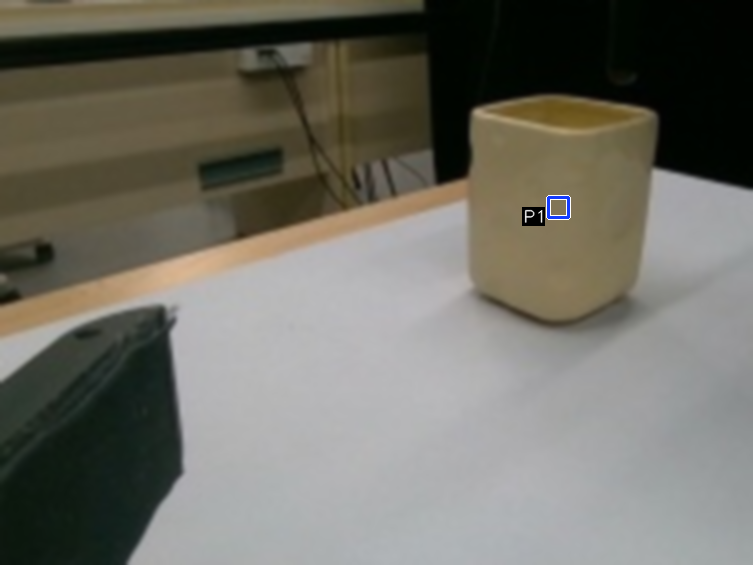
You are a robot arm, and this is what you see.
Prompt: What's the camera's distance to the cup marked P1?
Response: roughly 361 mm

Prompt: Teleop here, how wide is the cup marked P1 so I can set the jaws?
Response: roughly 99 mm

